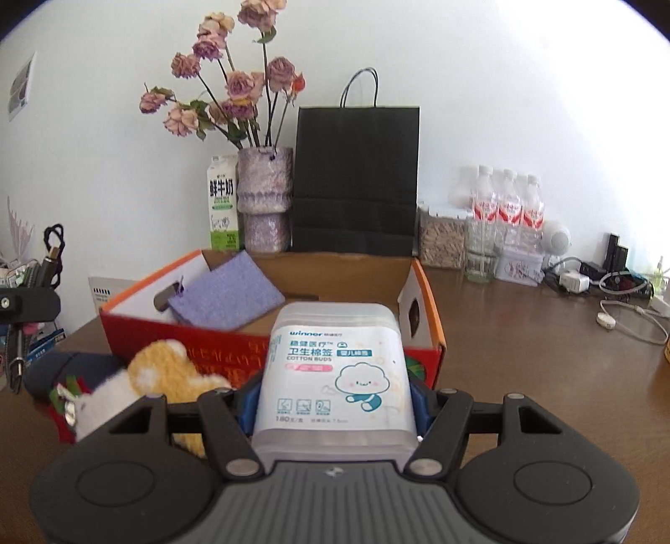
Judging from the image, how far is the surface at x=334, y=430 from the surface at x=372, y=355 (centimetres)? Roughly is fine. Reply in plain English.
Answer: The actual distance between the surface at x=334, y=430 and the surface at x=372, y=355 is close to 4 centimetres.
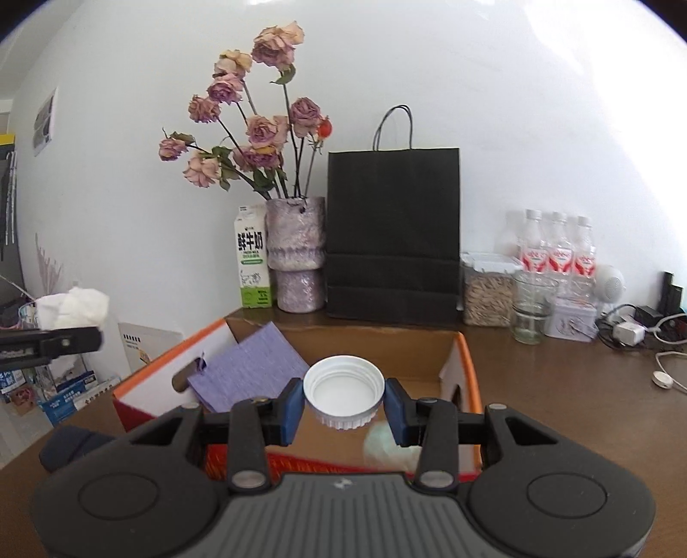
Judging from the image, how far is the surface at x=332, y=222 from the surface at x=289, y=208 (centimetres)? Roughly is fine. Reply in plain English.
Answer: The actual distance between the surface at x=332, y=222 and the surface at x=289, y=208 is close to 9 centimetres.
